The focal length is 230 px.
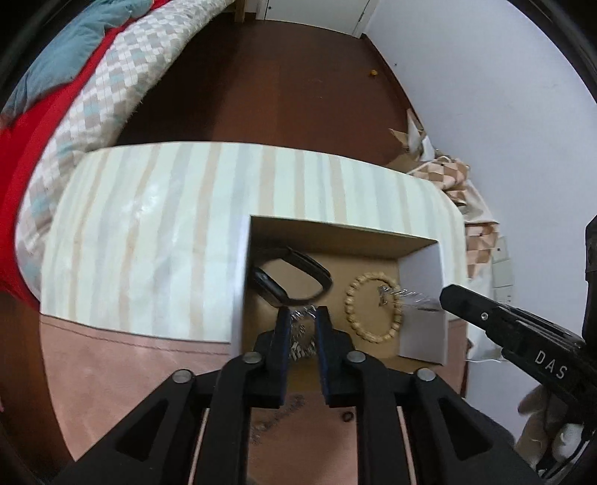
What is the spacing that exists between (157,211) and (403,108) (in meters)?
1.395

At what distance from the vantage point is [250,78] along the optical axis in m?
0.865

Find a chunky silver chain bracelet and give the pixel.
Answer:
(300, 336)

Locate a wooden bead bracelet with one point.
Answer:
(373, 310)

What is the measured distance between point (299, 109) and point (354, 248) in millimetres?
901

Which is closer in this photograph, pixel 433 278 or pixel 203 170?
pixel 433 278

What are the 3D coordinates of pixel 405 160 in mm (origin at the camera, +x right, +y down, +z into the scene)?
(352, -309, 667)

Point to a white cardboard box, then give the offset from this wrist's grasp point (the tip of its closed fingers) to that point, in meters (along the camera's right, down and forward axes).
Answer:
(422, 336), offset (0.122, 0.049, 0.064)

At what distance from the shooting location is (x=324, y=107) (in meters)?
0.907

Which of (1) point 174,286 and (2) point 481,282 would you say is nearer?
(1) point 174,286

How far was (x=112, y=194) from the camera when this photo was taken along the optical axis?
193mm

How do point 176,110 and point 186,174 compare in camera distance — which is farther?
point 176,110

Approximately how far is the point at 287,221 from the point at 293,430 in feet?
0.668

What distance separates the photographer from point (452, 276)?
0.269 metres

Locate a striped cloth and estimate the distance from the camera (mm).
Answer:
[168,231], 202 mm

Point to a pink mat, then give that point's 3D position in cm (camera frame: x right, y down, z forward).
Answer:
(123, 377), at (-17.8, 12.6, 15.3)

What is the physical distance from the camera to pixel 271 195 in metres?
0.237

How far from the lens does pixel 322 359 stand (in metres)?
0.079

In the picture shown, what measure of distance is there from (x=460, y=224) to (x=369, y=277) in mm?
196

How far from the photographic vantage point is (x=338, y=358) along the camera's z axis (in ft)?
0.260

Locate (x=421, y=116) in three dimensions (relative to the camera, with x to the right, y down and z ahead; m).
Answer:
(0.649, -0.726, 0.941)

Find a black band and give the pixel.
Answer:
(287, 276)

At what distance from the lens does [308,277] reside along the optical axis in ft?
0.728
